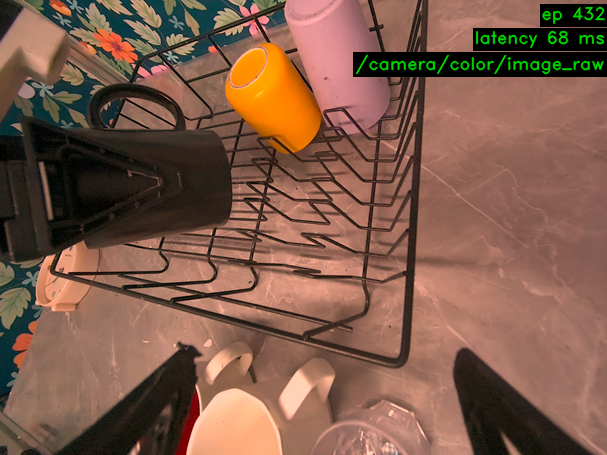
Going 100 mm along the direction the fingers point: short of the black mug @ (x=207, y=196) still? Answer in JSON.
{"estimate": true}

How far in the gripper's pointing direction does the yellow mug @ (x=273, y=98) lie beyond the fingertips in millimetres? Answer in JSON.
{"estimate_mm": 235}

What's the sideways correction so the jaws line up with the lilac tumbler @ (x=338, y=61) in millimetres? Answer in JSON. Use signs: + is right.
{"right_mm": 19}

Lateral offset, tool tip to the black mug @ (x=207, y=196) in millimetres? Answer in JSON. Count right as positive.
{"right_mm": -85}

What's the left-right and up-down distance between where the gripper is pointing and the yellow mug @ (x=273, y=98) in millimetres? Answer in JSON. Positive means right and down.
{"right_mm": -46, "down_mm": -62}

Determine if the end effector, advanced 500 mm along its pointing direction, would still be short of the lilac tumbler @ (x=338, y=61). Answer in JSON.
{"estimate": false}

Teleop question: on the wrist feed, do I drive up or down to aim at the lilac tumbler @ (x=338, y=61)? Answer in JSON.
{"estimate": "up"}

